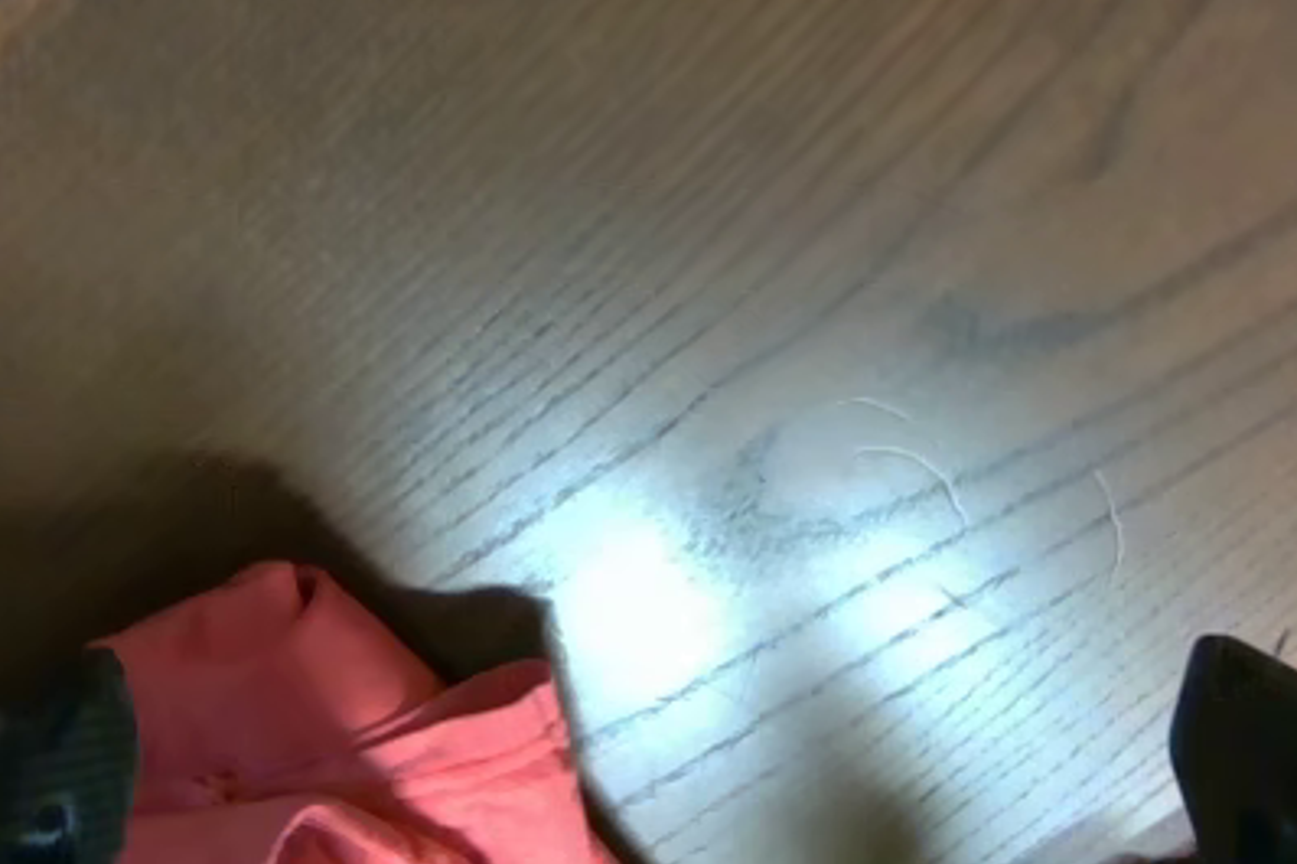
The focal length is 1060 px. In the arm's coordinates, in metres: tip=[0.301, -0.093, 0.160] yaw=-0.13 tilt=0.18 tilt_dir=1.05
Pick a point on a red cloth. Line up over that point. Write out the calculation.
Red cloth: at (353, 800)
Going straight down, the gripper lands at: (601, 305)
Offset right in the picture ≈ -0.064 m
Offset up in the picture ≈ -0.120 m
Picture right, in the arm's axes = (cos(yaw), sin(yaw)) = (cos(-0.13), sin(-0.13)) = (0.992, -0.130)
Picture up, in the arm's axes = (-sin(yaw), cos(yaw)) = (0.130, 0.992)
Move = offset right × picture right + offset up × picture up = -0.064 × (0.992, -0.130) + (-0.120) × (0.130, 0.992) = (-0.079, -0.111) m
Target = tip + move = (0.301, -0.093) + (-0.079, -0.111) = (0.222, -0.204) m
Distance to move = √((-0.079)² + (-0.111)²) = 0.136 m
Lined up before moving (within 0.02 m)? 0.136 ≥ 0.02, so no
